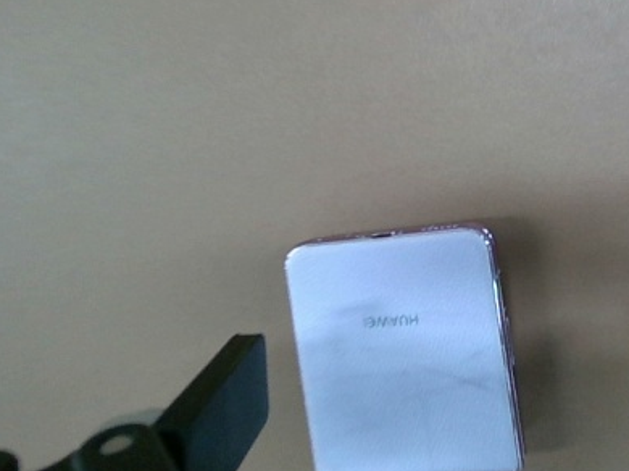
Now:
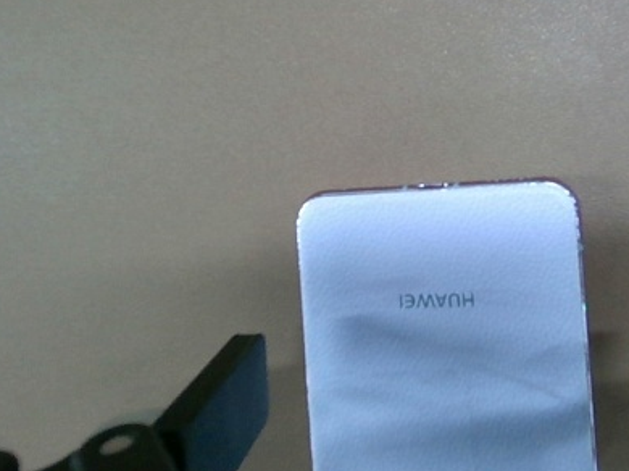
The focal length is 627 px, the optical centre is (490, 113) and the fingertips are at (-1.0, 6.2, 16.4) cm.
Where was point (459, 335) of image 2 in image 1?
[409, 346]
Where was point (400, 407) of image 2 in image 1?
[370, 400]
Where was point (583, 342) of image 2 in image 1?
[500, 348]
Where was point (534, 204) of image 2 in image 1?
[457, 247]
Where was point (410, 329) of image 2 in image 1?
[373, 343]
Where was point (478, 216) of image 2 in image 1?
[416, 258]
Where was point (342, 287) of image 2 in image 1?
[322, 313]
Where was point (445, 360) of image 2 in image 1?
[400, 364]
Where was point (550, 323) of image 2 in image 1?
[475, 334]
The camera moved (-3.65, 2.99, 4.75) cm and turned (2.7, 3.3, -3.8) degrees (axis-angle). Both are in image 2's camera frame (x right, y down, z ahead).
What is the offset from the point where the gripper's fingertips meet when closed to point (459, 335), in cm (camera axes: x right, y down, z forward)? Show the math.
Same point in image 1: (409, 346)
Lens distortion: small
Without the rotation = (409, 346) rotated by (-2.7, -3.3, 3.8) degrees = (353, 375)
Shift in x = 353 - 459 = -106 px
Pixels from centre = 353 - 490 = -137 px
Depth = (focal length × move right - pixels from centre × move ahead) / shift = (627 × (-3.65) - (-137) × 4.75) / (-106) = (-2288.55 - (-650.75)) / (-106) = -1637.8 / (-106) = 15.5 cm
Right of the camera = (x - centre x) × depth / focal length = (459 - 490) × 15.5 / 627 = -0.8 cm
Down from the camera = (y - centre y) × depth / focal length = (335 - 113) × 15.5 / 627 = 5.5 cm
Offset = (right, down, depth) - fingertips = (-0.8, 5.5, 15.5) - (-1.0, 6.2, 16.4) = (0.2, -0.7, -0.9) cm
Would closing now pinch that exact spot? yes
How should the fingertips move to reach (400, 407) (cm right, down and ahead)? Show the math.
Same point in image 1: (370, 400)
Lens distortion: small
Without the rotation = (370, 400) rotated by (-2.7, -3.3, 3.8) degrees = (308, 431)
Shift in x = 308 - 400 = -92 px
Pixels from centre = 308 - 490 = -182 px
Depth = (focal length × move right - pixels from centre × move ahead) / shift = (627 × (-3.65) - (-182) × 4.75) / (-92) = (-2288.55 - (-864.5)) / (-92) = -1424.05 / (-92) = 15.5 cm
Right of the camera = (x - centre x) × depth / focal length = (400 - 490) × 15.5 / 627 = -2.2 cm
Down from the camera = (y - centre y) × depth / focal length = (407 - 113) × 15.5 / 627 = 7.3 cm
Offset = (right, down, depth) - fingertips = (-2.2, 7.3, 15.5) - (-1.0, 6.2, 16.4) = (-1.2, 1.1, -0.9) cm
Would closing now pinch that exact spot? yes
